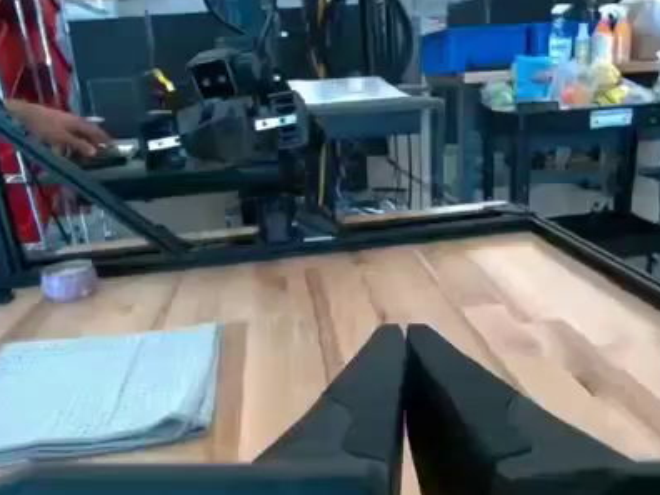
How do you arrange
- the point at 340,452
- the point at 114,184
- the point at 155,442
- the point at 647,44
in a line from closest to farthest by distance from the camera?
the point at 340,452, the point at 155,442, the point at 114,184, the point at 647,44

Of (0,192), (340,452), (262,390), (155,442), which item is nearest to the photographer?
(340,452)

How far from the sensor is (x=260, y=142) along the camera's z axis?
562 mm

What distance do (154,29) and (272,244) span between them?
3.64 metres

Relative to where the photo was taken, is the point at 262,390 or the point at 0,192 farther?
the point at 0,192

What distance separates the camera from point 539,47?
2.40 meters

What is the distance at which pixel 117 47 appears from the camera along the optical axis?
12.665ft

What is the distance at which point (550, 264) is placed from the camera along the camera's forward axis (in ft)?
2.16

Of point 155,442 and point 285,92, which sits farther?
point 285,92

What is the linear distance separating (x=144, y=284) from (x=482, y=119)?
2113 mm

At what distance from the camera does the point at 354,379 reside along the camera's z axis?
7.9 centimetres

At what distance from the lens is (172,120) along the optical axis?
22.60 inches

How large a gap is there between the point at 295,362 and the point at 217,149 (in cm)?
22.3

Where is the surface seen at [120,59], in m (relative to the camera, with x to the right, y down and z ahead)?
(-1.447, -1.306, 3.881)

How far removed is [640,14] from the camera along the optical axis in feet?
7.54

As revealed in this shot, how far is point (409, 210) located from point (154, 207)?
0.48 m

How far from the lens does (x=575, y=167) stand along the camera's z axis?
2.93m

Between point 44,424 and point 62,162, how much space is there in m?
0.38

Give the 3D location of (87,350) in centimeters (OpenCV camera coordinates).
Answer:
(-23.3, 10.0, 53.3)

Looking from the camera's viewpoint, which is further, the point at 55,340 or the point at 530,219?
the point at 530,219

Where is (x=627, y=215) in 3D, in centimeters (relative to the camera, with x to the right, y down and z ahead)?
(150.9, -16.1, 269.9)

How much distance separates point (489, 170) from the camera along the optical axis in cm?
260.6

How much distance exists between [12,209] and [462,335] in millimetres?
596
